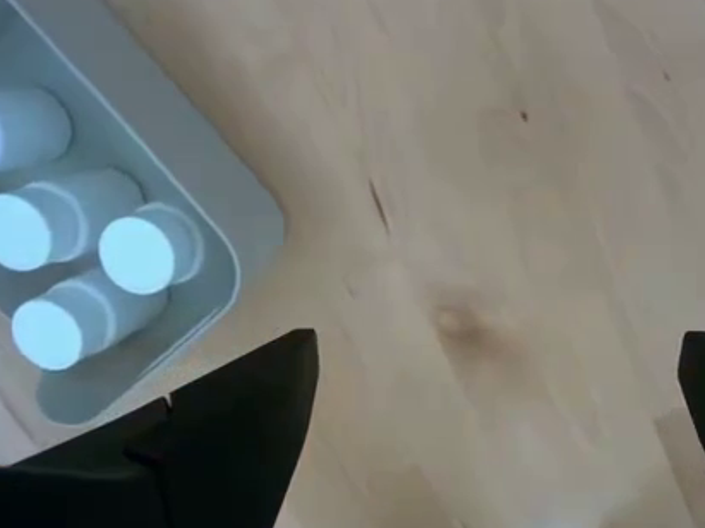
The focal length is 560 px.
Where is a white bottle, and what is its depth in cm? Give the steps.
Pixel: (71, 323)
Opposite edges: (68, 280), (107, 348)
Size in the image = √((107 − 68)² + (348 − 280)²) = 78 px
Actual size ≈ 3.8 cm
Depth = focal length × actual size / size in the image = 560 × 3.8 / 78 = 27.3 cm
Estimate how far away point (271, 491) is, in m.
0.087
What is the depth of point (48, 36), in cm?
21.2
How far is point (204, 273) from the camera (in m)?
0.314
